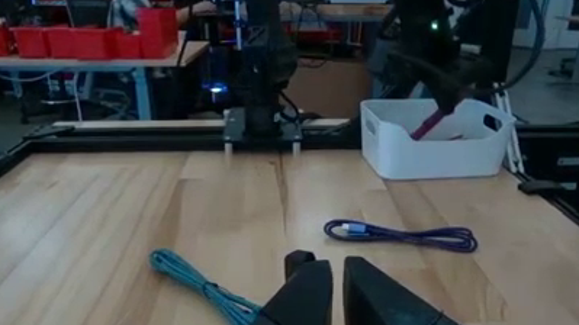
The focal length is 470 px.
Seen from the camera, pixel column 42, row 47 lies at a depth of 213.5 cm.
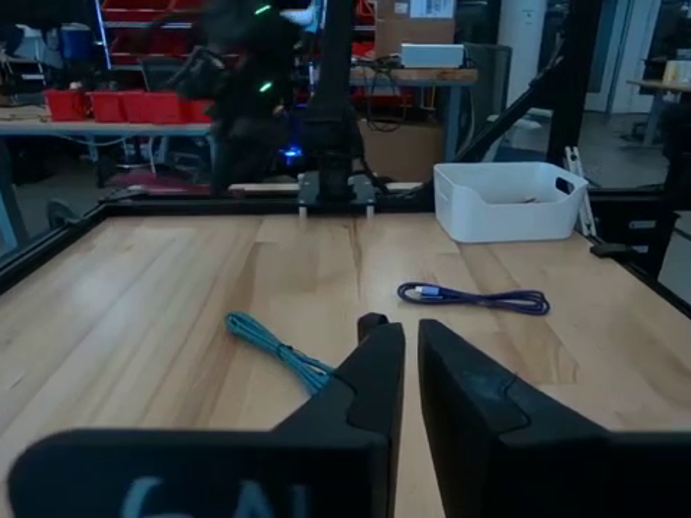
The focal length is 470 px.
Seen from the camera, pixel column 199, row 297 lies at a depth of 51.3 cm.
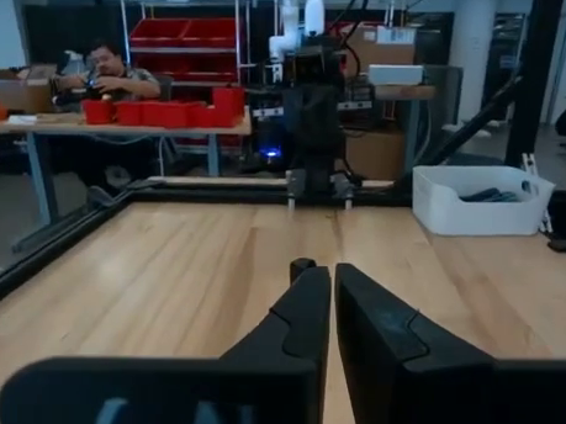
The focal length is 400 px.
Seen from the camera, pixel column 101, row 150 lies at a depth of 308.1 cm.
